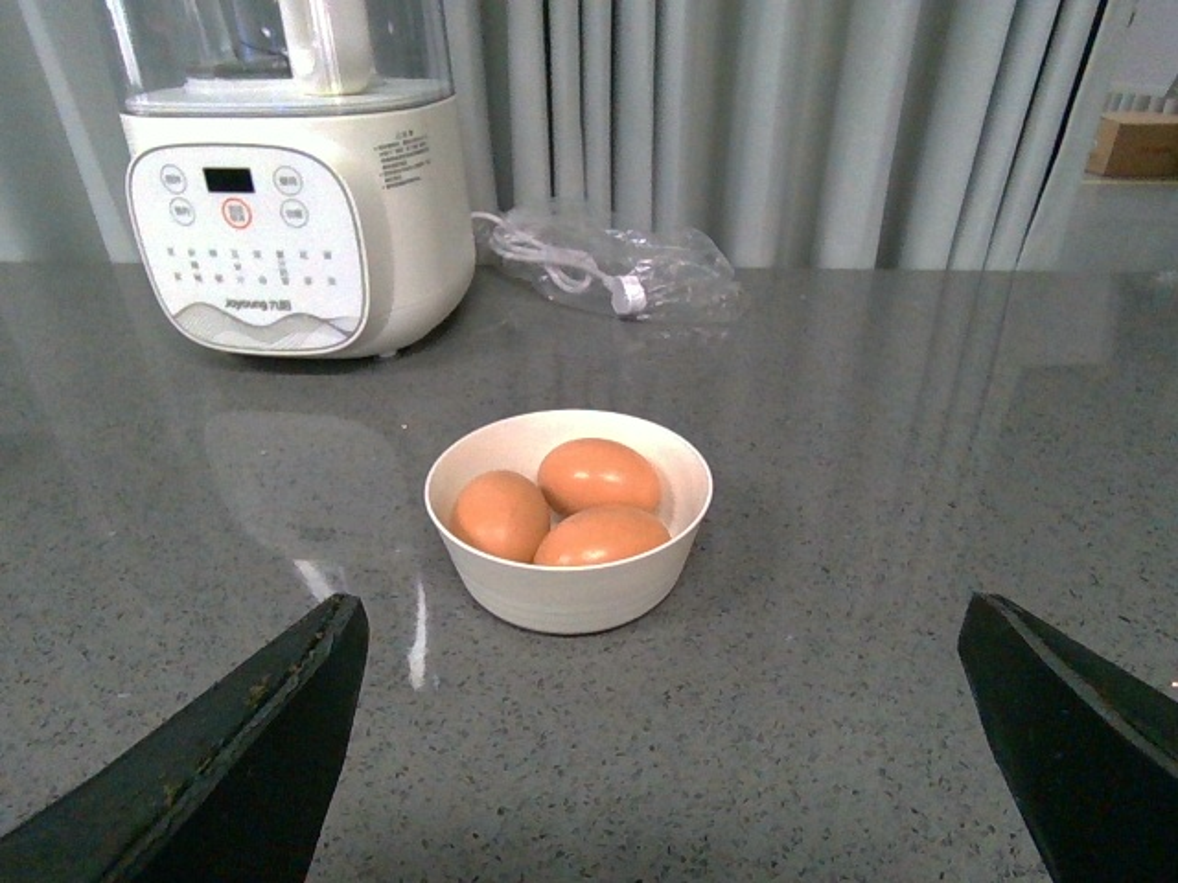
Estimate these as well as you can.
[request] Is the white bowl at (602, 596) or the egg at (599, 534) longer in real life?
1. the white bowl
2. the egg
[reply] 1. the white bowl
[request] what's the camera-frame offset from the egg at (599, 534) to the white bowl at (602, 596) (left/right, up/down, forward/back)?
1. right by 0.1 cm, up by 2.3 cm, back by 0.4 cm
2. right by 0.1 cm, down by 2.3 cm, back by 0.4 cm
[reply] 2. right by 0.1 cm, down by 2.3 cm, back by 0.4 cm
